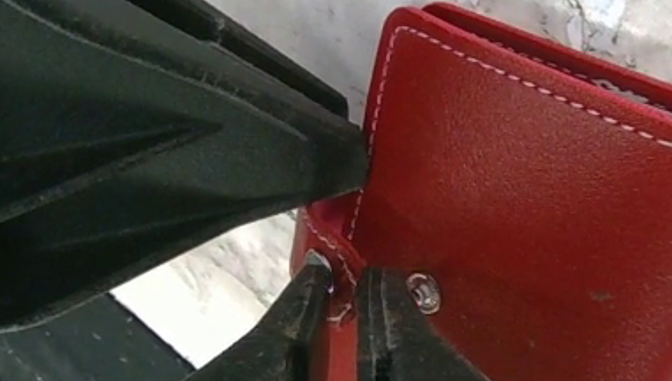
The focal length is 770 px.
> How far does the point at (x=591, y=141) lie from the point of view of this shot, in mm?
124 millimeters.
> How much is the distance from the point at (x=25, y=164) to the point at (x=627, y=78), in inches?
4.1 inches.
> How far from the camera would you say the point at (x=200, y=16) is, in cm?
14.1 centimeters.
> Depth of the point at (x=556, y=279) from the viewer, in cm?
13.5 centimeters.
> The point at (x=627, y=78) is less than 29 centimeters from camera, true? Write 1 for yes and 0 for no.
1
